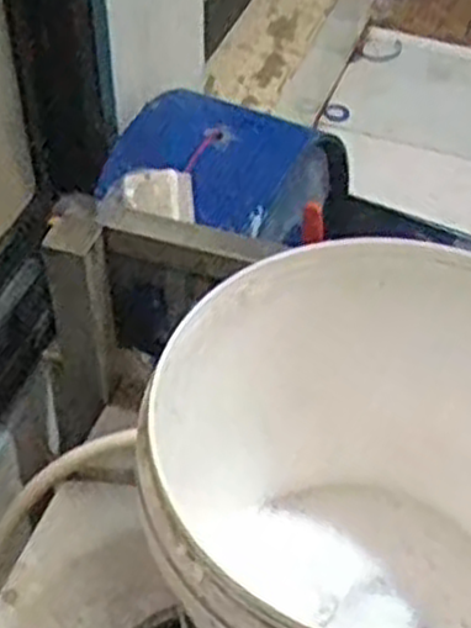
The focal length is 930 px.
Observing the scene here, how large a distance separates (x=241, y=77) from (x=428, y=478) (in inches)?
44.81

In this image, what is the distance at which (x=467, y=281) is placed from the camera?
0.64 meters

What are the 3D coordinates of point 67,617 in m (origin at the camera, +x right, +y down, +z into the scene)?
(-0.141, 0.254, 0.773)

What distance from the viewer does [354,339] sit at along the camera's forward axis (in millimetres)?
679

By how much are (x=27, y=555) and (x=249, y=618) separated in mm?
420

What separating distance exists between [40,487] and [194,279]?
257mm

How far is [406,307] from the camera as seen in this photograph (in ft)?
2.16

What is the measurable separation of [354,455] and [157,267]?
0.24 meters

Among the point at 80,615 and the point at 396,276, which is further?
the point at 80,615

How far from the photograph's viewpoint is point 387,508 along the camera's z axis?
2.621ft

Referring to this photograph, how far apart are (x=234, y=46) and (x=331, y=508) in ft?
3.92

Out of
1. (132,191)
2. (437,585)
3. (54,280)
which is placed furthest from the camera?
(132,191)

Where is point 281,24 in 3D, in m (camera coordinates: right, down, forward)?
(0.091, -0.558, 1.847)

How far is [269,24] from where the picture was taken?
183.6 centimetres

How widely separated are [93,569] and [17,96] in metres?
0.48

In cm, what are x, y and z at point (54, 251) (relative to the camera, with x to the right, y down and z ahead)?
(-15.1, -5.2, 80.0)

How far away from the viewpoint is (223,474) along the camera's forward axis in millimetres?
762

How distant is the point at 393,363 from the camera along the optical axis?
709 mm

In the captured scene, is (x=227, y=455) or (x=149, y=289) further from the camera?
(x=149, y=289)

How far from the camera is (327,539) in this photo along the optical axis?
77.8 cm

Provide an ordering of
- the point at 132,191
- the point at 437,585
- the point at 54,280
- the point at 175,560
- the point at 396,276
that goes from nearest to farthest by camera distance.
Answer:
1. the point at 175,560
2. the point at 396,276
3. the point at 437,585
4. the point at 54,280
5. the point at 132,191

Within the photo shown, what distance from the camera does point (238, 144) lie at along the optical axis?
957 mm

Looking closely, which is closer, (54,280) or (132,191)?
(54,280)
